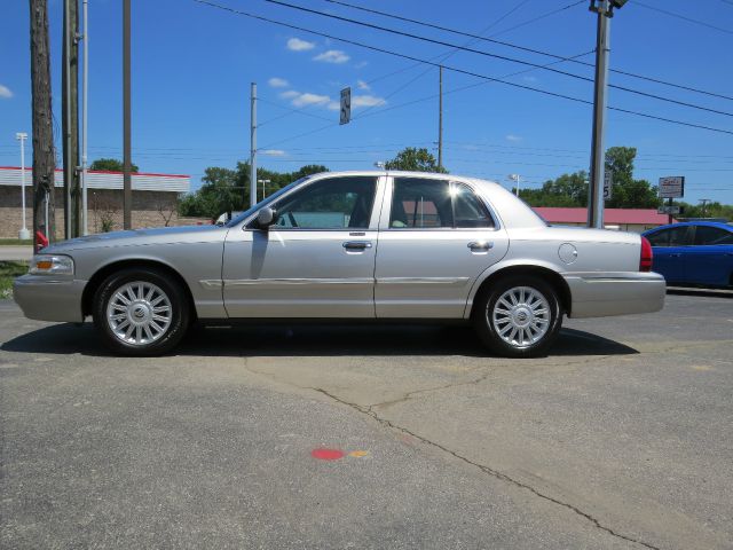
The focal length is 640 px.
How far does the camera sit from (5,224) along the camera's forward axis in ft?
136

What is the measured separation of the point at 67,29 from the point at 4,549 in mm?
14936

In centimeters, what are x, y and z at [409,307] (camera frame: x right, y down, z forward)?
(38, 29, 566)

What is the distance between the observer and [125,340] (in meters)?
5.50

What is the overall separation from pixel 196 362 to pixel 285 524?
9.85ft

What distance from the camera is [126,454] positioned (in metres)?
3.35

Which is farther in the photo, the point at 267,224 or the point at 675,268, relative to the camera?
the point at 675,268

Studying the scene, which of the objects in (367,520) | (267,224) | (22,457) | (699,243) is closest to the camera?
(367,520)

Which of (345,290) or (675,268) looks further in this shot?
(675,268)

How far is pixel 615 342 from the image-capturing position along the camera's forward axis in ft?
22.2

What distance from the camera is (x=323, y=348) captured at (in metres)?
6.11

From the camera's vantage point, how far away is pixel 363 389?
15.4 ft

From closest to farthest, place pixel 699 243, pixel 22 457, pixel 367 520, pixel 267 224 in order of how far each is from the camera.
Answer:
pixel 367 520 → pixel 22 457 → pixel 267 224 → pixel 699 243

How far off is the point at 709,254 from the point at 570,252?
7.97m

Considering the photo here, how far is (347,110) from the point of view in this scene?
77.3ft

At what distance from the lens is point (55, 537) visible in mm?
2502

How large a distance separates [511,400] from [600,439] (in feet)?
2.69

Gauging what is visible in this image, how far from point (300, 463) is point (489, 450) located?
1.03 meters

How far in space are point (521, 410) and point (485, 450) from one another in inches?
32.1

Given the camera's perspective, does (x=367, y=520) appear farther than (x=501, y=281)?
No

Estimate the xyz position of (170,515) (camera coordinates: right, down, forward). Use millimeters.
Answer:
(-826, 1009, 2705)

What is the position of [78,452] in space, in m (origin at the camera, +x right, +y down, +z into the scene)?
(-1.50, 0.92, 3.36)

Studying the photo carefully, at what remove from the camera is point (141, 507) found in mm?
2768
